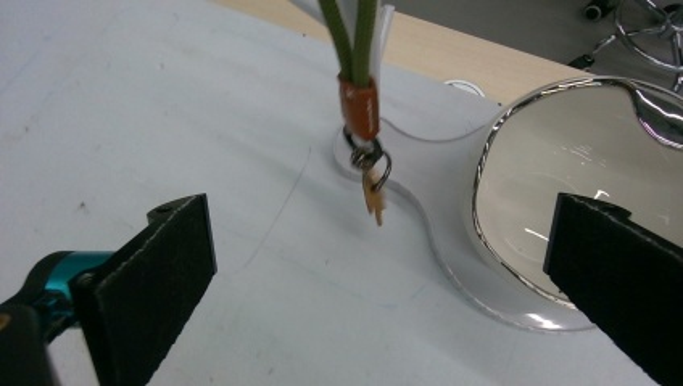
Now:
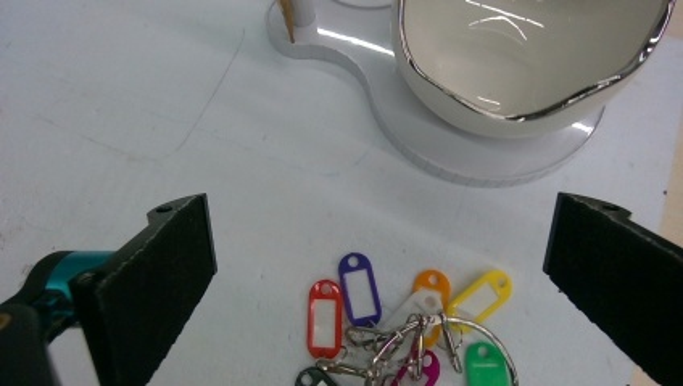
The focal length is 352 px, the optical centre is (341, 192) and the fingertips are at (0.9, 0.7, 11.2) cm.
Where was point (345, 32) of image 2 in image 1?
[408, 165]
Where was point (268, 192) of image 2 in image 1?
[329, 319]
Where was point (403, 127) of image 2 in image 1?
[461, 269]
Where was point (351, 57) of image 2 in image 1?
[413, 191]
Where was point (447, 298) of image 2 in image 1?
out of view
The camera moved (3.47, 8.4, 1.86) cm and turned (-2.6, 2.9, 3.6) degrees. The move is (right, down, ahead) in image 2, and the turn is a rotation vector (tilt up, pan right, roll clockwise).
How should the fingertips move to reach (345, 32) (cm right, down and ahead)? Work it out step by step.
In image 1: (408, 165)
Lens distortion: small
Corrected for the turn = (408, 165) rotated by (2.6, -2.9, -3.6) degrees = (388, 146)
Parallax in y = 146 − 32 = 114 px
Pixels from centre = 146 − 192 = -46 px
Depth = (focal length × move down − pixels from centre × move ahead) / parallax = (352 × 8.4 − (-46) × 1.86) / 114 = (2956.8 − (-85.56)) / 114 = 3042.36 / 114 = 26.7 cm
Right of the camera = (x − centre x) × depth / focal length = (345 − 341) × 26.7 / 352 = 0.3 cm
Down from the camera = (y − centre y) × depth / focal length = (32 − 192) × 26.7 / 352 = -12.1 cm
From the fingertips = (right, down, depth) − fingertips = (0.3, -12.1, 26.7) − (0.9, 0.7, 11.2) = (-0.6, -12.8, 15.5) cm
Between the fingers? no
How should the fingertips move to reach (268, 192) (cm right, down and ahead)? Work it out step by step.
In image 1: (329, 319)
Lens distortion: small
Corrected for the turn = (329, 319) rotated by (2.6, -2.9, -3.6) degrees = (319, 303)
Parallax in y = 303 − 192 = 111 px
Pixels from centre = 303 − 192 = 111 px
Depth = (focal length × move down − pixels from centre × move ahead) / parallax = (352 × 8.4 − 111 × 1.86) / 111 = (2956.8 − 206.46) / 111 = 2750.34 / 111 = 24.8 cm
Right of the camera = (x − centre x) × depth / focal length = (268 − 341) × 24.8 / 352 = -5.1 cm
Down from the camera = (y − centre y) × depth / focal length = (192 − 192) × 24.8 / 352 = 0.0 cm
From the fingertips = (right, down, depth) − fingertips = (-5.1, 0.0, 24.8) − (0.9, 0.7, 11.2) = (-6.0, -0.7, 13.6) cm
Between the fingers? no
